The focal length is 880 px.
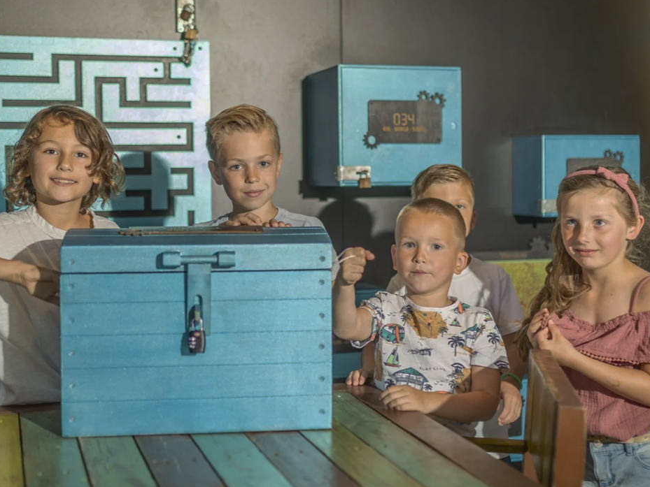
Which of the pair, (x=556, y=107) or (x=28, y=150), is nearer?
(x=28, y=150)

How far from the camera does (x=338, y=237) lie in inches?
153

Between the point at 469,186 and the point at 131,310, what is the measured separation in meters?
1.65

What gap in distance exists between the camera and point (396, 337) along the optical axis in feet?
7.28

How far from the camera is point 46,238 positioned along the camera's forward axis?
238 cm

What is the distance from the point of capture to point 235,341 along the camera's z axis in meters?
1.74

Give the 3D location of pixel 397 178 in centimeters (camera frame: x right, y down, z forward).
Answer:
(30, -27, 369)

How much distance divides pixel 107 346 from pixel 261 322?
0.99 feet

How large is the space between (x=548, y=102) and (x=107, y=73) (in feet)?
6.69

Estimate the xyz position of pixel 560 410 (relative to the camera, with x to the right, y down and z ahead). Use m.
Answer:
(0.41, 0.29, 1.54)

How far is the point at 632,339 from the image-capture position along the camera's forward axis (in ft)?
7.45

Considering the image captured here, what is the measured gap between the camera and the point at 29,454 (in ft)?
5.30

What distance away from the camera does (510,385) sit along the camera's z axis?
2.32 meters

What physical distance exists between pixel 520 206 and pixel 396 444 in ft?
8.56

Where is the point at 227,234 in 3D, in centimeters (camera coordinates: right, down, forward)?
(-20, -2, 181)

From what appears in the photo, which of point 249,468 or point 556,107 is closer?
point 249,468

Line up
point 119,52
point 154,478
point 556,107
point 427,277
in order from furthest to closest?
point 556,107
point 119,52
point 427,277
point 154,478

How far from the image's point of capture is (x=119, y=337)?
5.60 feet

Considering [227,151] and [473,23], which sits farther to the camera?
[473,23]

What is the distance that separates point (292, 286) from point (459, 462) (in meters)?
0.47

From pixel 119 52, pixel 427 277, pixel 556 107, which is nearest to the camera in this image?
pixel 427 277

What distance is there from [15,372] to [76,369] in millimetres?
641

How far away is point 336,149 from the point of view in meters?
3.61
